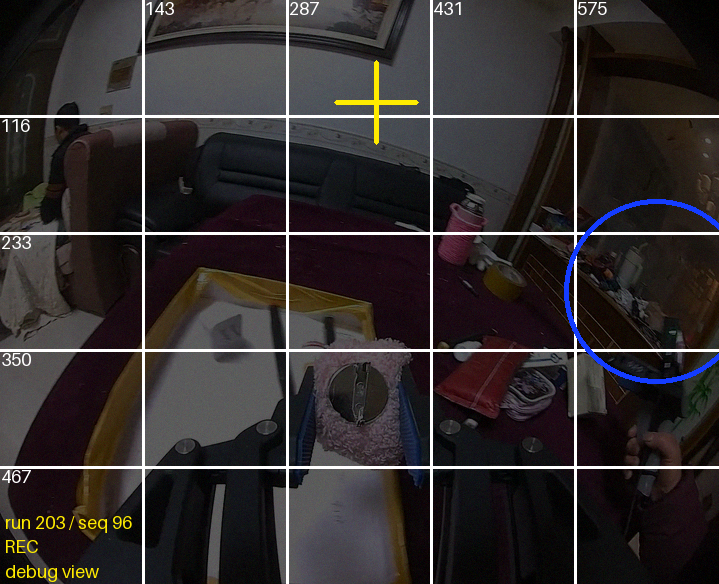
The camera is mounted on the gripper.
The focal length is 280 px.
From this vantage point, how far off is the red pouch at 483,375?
30.9 cm
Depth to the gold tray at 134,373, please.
17.8 cm
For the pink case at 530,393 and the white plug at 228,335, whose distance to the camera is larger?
the pink case
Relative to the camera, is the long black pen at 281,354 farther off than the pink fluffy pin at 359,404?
yes
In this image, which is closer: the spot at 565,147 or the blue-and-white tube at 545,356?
the blue-and-white tube at 545,356
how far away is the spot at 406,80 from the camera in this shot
132.3 cm
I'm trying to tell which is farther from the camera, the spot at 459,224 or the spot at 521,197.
the spot at 521,197
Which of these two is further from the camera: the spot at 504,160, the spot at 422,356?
the spot at 504,160
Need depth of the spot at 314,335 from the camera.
33.4 cm
